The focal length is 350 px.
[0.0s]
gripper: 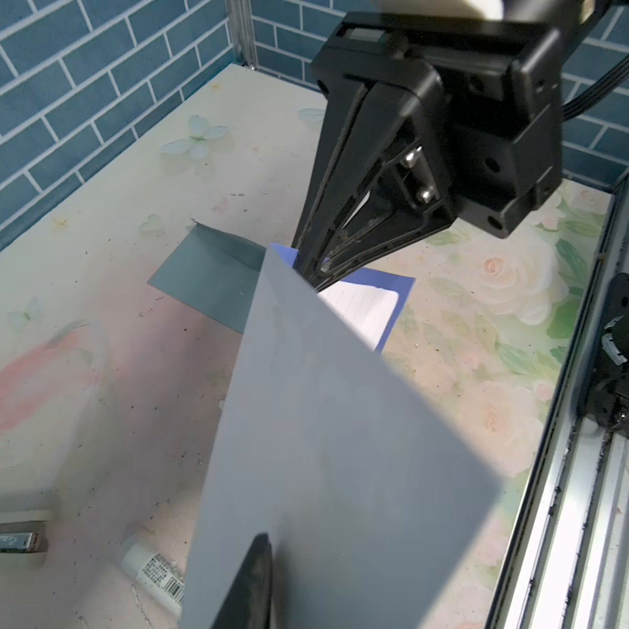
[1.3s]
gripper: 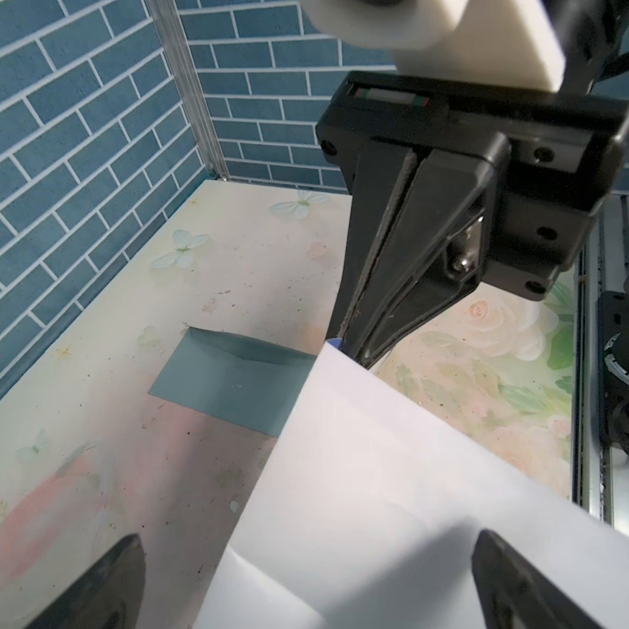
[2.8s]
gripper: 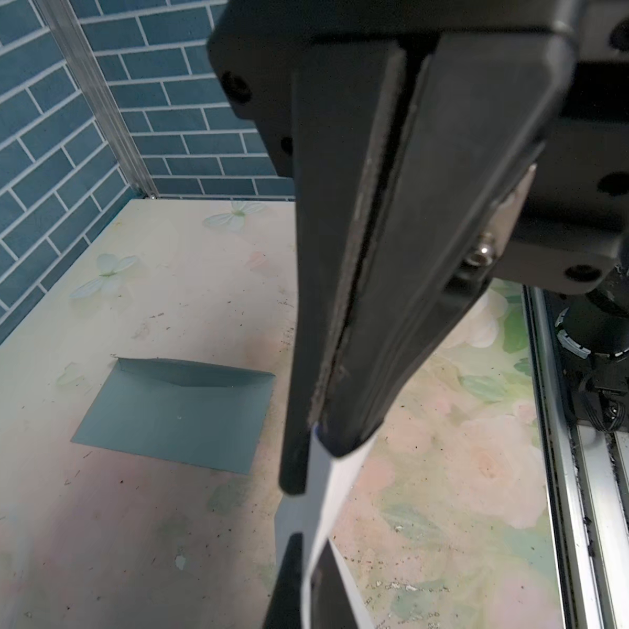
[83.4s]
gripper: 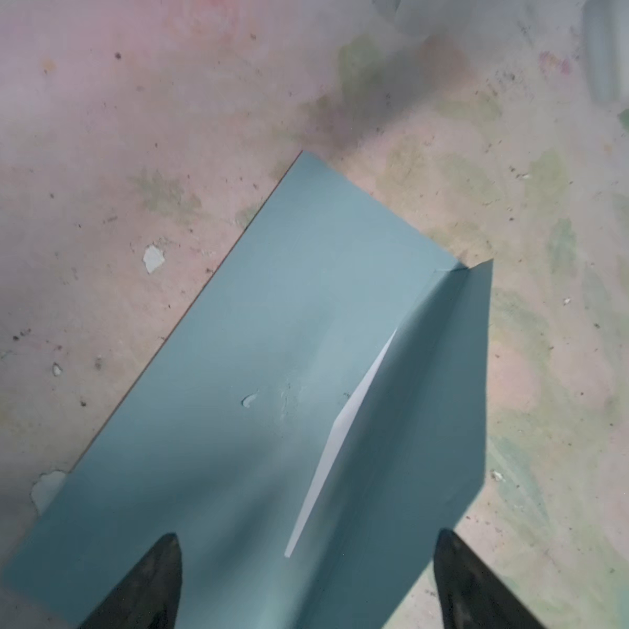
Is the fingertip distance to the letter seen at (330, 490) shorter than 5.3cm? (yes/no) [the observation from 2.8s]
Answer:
yes
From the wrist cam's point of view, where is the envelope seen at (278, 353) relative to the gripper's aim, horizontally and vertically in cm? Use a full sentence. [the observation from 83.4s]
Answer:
The sideways and vertical offset from the gripper's axis to the envelope seen at (278, 353) is 1.1cm to the left and 0.9cm up.
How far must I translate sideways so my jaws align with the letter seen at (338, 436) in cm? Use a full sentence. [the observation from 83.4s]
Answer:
The lateral shift required before the jaws line up with the letter seen at (338, 436) is 1.7cm to the right.
